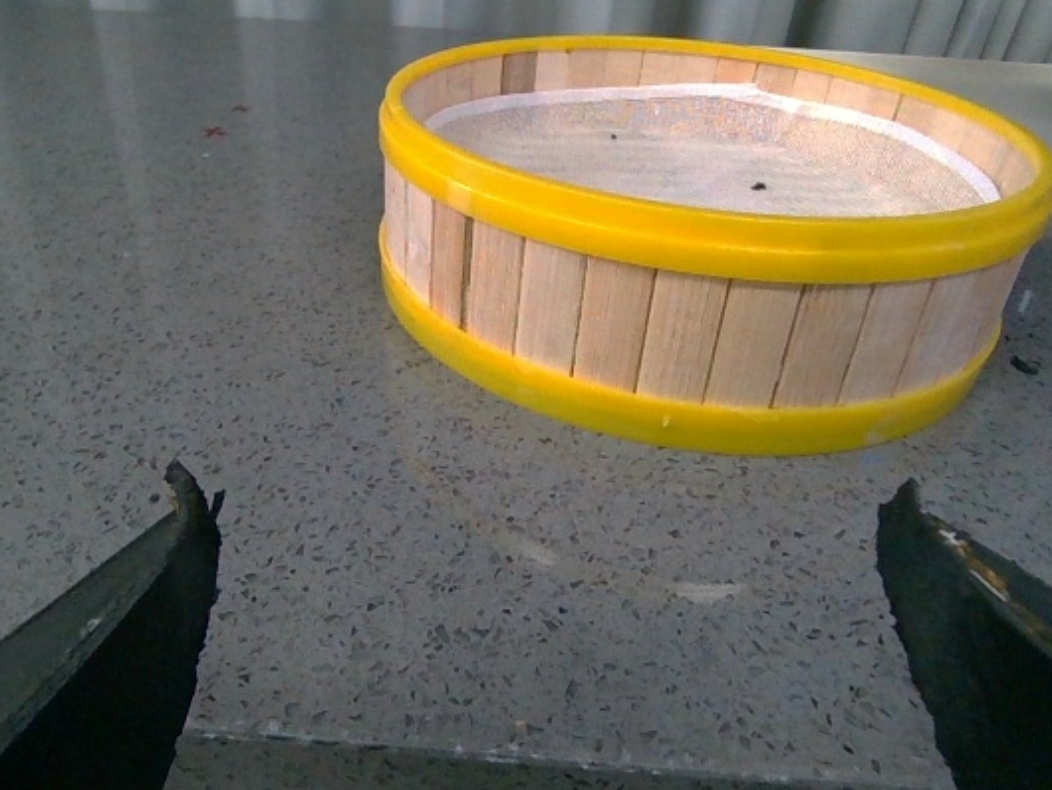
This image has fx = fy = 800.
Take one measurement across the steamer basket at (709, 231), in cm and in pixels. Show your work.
Physical size ≈ 18.7 cm
Edges: (384, 212), (1016, 280)
Apparent size = √((1016 - 384)² + (280 - 212)²) = 636 px
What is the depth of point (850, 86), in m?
0.34
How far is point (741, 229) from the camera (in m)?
0.18
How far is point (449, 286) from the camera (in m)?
0.23
